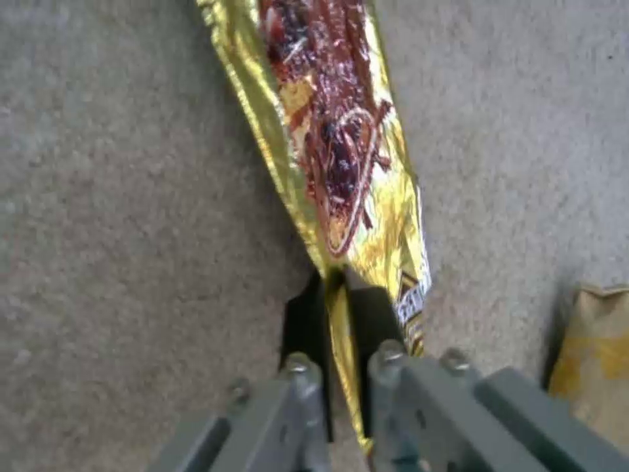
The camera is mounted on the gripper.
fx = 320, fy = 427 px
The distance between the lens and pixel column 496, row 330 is 17.0 cm.
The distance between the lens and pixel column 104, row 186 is 10.3 cm.
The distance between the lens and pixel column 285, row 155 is 11.8 cm.
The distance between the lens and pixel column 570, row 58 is 19.3 cm.
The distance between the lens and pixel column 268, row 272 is 12.3 cm.
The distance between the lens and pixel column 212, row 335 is 11.6 cm.
